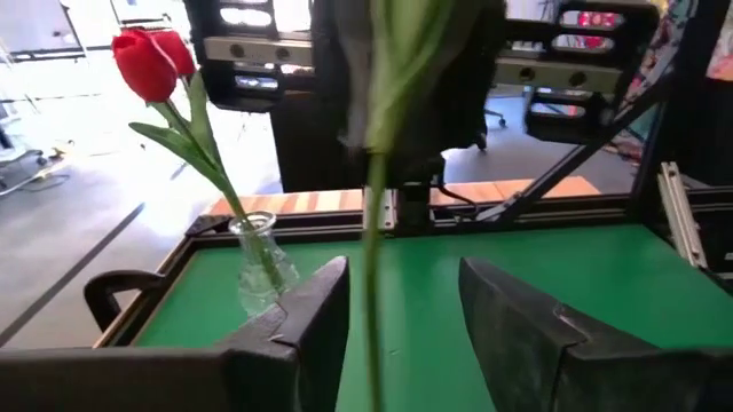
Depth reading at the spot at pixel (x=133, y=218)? 248.9 cm
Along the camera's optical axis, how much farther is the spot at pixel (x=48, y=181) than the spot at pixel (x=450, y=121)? 303.4 cm
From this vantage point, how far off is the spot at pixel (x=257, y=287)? 42.6 cm
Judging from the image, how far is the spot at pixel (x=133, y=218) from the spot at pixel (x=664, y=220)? 281.6 cm
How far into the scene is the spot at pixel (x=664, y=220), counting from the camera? 55.7 cm
